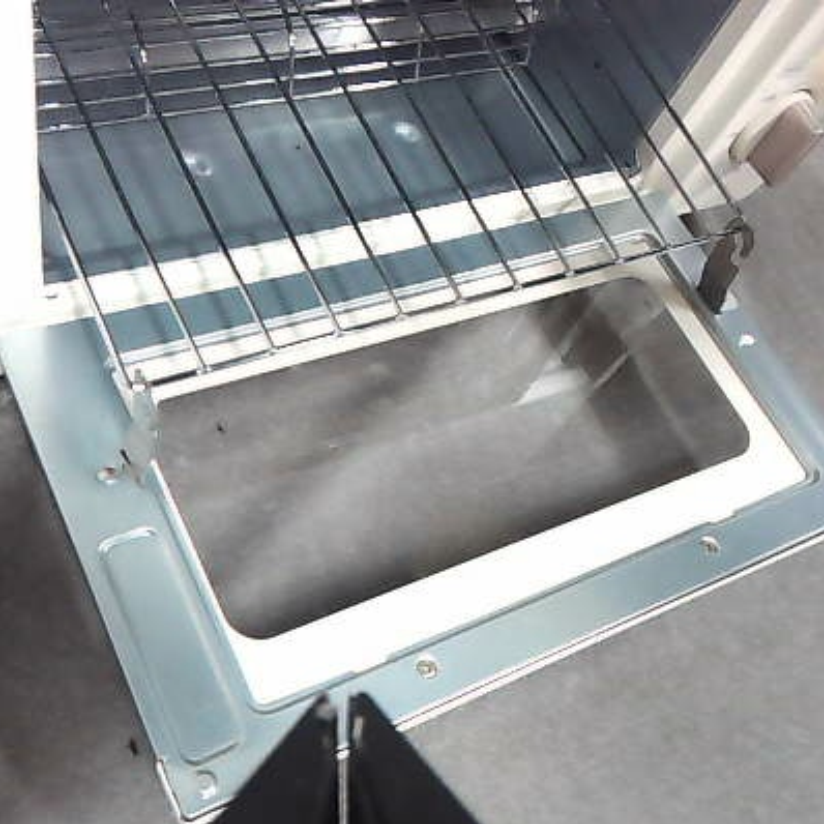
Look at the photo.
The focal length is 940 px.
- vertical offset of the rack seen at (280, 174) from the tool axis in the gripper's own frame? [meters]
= up by 0.061
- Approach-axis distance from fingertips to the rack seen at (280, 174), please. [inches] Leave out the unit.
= 11.2
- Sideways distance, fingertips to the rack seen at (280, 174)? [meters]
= left by 0.026
